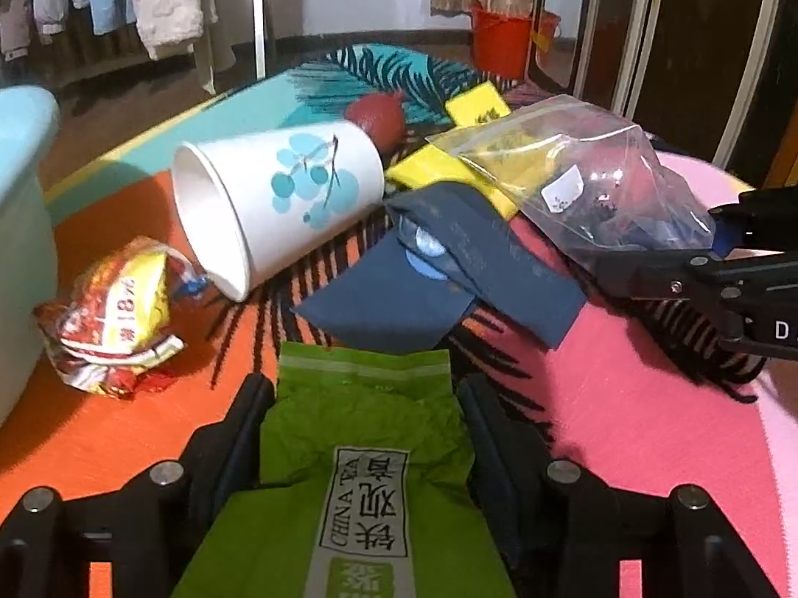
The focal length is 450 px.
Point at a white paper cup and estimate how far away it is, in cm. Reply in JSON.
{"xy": [260, 200], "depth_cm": 17.2}
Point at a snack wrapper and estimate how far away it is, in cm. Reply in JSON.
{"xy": [109, 333], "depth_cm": 14.0}
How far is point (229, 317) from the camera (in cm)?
19.8
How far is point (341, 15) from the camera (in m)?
1.888
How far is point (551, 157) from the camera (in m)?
0.198
